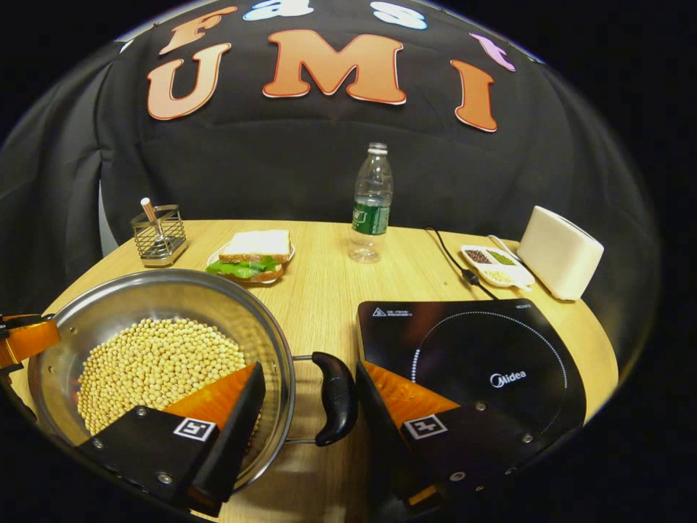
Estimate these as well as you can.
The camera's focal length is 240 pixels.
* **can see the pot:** yes
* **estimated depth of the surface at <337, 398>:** 4.3 inches
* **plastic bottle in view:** yes
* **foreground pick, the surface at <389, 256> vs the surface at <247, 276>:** the surface at <247, 276>
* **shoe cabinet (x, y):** not found
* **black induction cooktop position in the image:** <472, 349>
